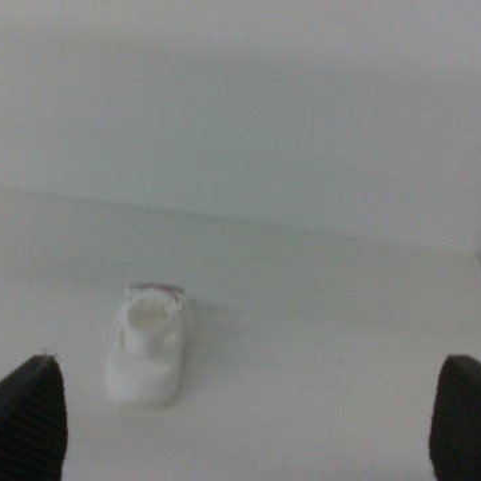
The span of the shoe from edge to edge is 46 millimeters.
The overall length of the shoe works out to 82 millimeters.
